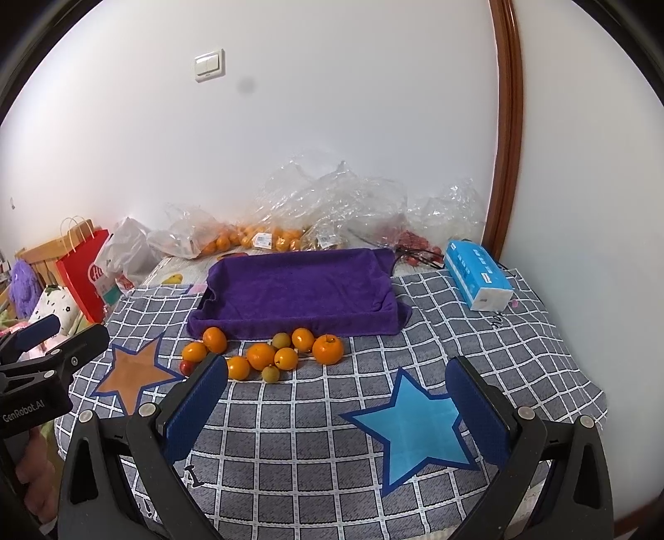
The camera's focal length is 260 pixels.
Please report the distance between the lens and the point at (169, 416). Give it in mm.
61 millimetres
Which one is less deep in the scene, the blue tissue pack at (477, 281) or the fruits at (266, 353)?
The fruits
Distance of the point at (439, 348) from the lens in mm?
342 millimetres
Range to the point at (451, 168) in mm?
595 millimetres
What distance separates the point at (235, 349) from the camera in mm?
363 millimetres
